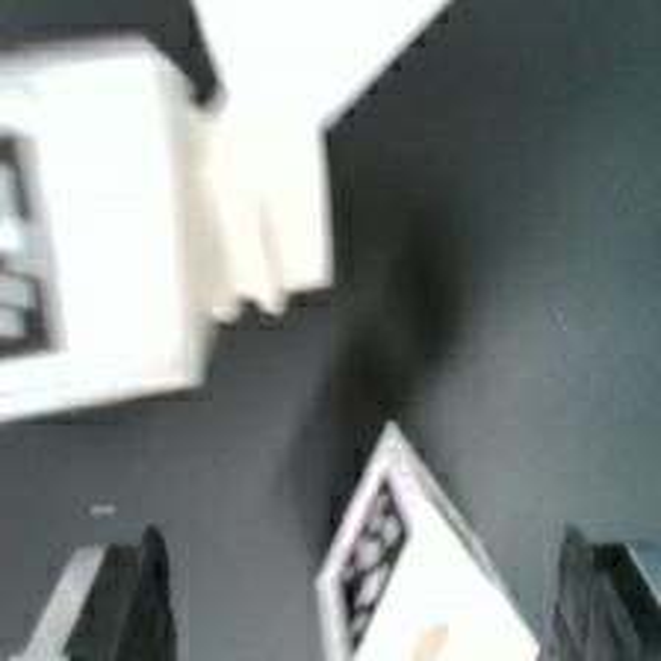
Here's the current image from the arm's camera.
Point column 19, row 458 has a depth from the camera of 10.9 centimeters.
In this image, the depth of point column 340, row 267 is roughly 11.4 centimeters.
Point column 544, row 225 sits 12.0 centimeters from the camera.
Looking through the camera, point column 450, row 544 is about 9.4 centimeters away.
